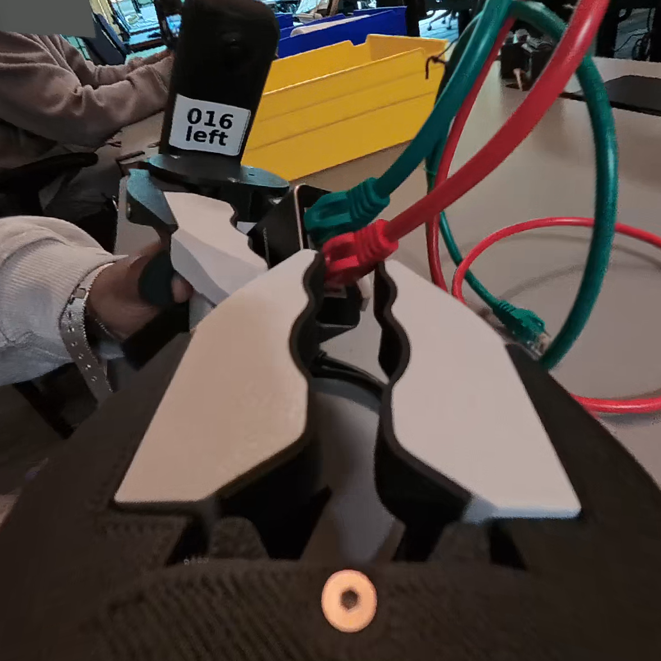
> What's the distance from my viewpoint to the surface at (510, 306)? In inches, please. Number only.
10.1
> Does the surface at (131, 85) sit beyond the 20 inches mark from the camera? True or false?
True
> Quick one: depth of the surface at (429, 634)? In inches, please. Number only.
2.0
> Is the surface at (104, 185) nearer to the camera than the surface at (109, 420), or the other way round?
surface at (109, 420)
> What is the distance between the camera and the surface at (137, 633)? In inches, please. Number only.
2.0
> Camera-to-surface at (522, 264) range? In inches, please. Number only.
12.3
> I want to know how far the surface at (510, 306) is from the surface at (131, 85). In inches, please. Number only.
40.0
